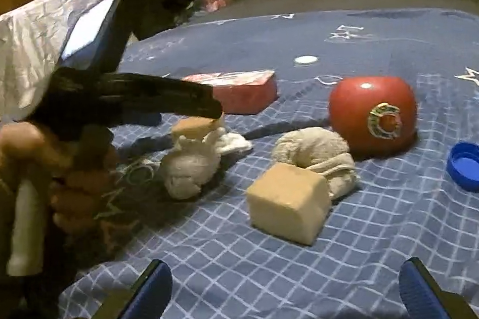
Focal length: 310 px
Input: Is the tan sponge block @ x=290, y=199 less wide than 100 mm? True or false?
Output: True
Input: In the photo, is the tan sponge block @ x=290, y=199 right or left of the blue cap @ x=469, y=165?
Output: Left
